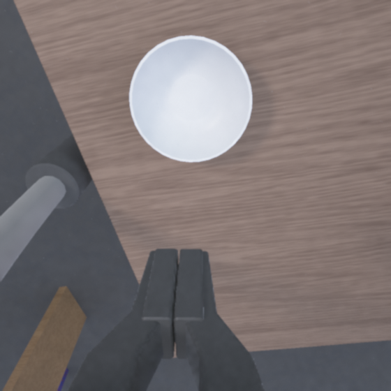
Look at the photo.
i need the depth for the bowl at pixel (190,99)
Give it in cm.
Roughly 40.3 centimeters.
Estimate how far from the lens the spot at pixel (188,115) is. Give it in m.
Roughly 0.416 meters.
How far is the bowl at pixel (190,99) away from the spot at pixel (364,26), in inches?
Roughly 9.4 inches.
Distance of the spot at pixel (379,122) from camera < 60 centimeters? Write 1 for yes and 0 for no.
1
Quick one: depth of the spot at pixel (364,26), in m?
Roughly 0.354 meters.
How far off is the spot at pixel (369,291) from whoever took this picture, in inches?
Roughly 24.1 inches.
